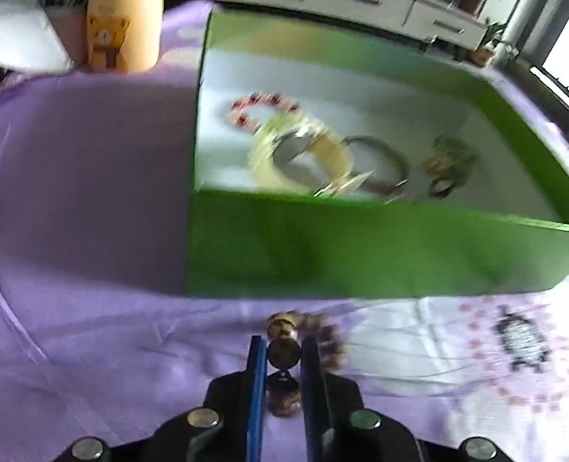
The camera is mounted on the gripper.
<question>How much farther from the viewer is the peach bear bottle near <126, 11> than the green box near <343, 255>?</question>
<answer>about 3.6 inches</answer>
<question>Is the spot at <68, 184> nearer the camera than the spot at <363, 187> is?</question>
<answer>yes</answer>
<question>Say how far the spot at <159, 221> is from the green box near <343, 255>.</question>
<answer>about 4.0 inches</answer>
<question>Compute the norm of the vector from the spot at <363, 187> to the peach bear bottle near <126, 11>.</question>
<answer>about 9.4 inches</answer>
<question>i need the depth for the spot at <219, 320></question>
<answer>about 6.7 inches</answer>
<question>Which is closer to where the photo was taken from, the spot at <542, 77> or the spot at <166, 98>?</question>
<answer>the spot at <166, 98></answer>
